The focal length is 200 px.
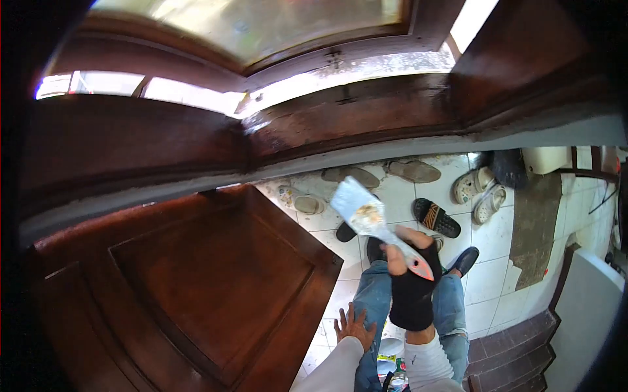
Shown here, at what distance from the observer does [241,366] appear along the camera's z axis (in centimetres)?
27.9

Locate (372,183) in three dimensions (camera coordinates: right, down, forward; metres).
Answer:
(0.205, -0.106, 0.894)

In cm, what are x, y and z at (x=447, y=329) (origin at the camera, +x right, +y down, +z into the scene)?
(41.4, 41.9, 50.0)

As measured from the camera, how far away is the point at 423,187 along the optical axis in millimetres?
863

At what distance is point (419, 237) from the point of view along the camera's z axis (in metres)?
0.252

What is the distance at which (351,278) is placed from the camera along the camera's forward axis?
1061 millimetres

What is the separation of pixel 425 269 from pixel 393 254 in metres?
0.051

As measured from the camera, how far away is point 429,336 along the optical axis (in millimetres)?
267

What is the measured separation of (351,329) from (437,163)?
790mm

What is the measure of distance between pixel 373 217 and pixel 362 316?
17.04 inches

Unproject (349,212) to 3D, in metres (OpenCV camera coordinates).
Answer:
(0.038, 0.009, 0.329)

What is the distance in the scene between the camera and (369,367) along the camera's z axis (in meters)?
0.450

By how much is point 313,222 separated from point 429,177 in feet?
2.007

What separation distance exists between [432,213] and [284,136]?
0.754m

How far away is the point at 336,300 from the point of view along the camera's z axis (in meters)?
1.092

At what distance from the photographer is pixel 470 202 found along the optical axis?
815 mm

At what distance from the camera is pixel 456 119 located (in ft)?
0.801
